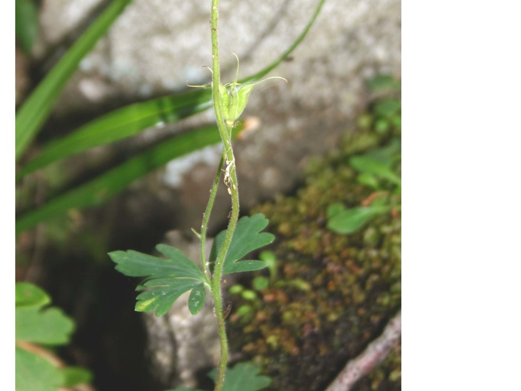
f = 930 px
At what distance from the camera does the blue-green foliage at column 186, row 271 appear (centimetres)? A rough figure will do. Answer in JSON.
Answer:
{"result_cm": 20}
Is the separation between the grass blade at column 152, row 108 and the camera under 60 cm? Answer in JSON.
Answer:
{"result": true}
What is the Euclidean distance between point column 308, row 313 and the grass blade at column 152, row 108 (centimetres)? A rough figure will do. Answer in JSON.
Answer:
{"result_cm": 7}
